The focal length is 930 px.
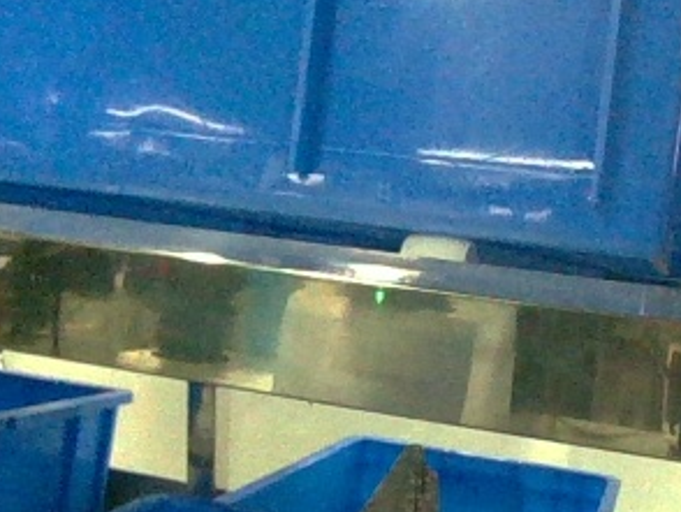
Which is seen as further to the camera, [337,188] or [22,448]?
[22,448]

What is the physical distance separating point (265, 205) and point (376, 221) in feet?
0.135

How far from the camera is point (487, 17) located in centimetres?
30.1

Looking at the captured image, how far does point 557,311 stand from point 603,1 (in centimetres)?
11.1

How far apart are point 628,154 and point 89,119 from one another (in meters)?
0.195

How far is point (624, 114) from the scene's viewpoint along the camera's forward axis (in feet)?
0.941

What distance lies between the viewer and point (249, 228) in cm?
34.1

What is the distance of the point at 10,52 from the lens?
36.9cm

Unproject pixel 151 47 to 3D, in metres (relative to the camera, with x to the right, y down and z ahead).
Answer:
(-0.066, -0.074, 0.345)

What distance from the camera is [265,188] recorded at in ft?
1.080

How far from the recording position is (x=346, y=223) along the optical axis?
0.318 m

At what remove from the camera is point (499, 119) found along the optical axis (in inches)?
11.83

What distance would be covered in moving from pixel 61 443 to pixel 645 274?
3.134ft

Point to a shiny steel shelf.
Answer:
[489,355]

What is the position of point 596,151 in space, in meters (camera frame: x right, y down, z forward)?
(0.081, -0.033, 0.286)

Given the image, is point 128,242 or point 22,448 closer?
point 128,242

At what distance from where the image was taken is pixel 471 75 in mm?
303
